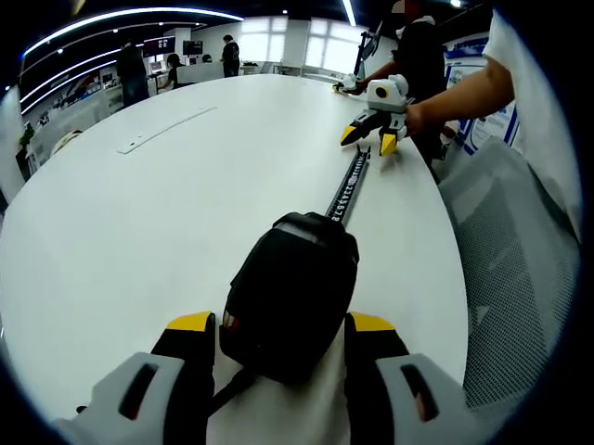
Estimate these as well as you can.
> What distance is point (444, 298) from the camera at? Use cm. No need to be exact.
15
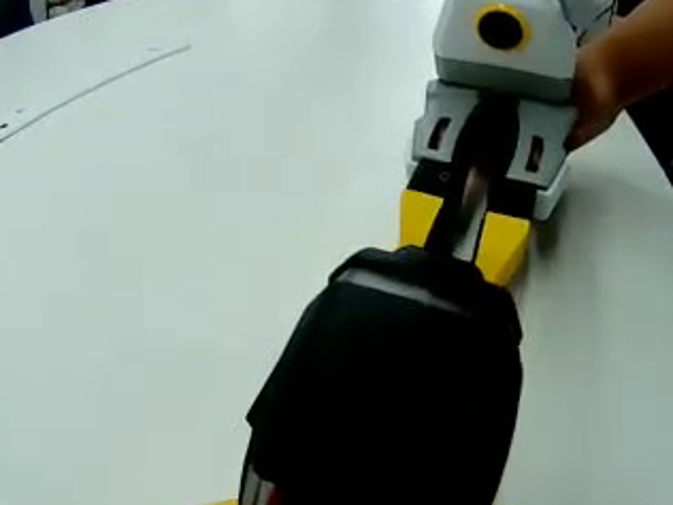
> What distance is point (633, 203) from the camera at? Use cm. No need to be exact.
31
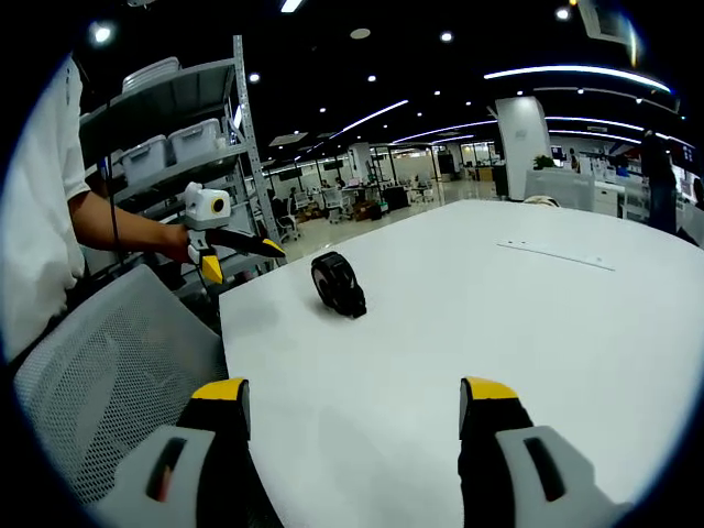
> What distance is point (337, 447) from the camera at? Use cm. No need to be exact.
15
